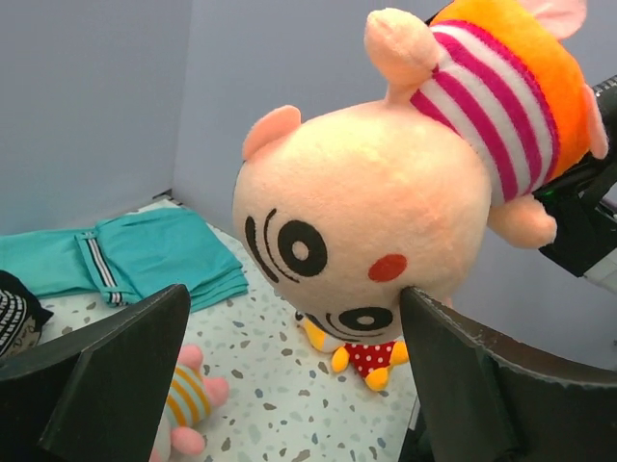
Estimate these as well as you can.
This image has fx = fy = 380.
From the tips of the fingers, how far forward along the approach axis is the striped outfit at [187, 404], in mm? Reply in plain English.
Ignoring sideways offset, the striped outfit at [187, 404] is ahead of the fingertips along the approach axis by 69 mm.
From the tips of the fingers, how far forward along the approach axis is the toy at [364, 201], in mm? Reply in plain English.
Ignoring sideways offset, the toy at [364, 201] is ahead of the fingertips along the approach axis by 15 mm.
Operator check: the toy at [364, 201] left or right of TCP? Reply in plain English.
The lateral correction needed for the toy at [364, 201] is to the right.
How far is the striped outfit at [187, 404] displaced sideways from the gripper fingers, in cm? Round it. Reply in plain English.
Taken left-right from the claw, the striped outfit at [187, 404] is located 15 cm to the left.
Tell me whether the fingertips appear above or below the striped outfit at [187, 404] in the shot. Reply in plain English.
The fingertips appear above the striped outfit at [187, 404] in the shot.
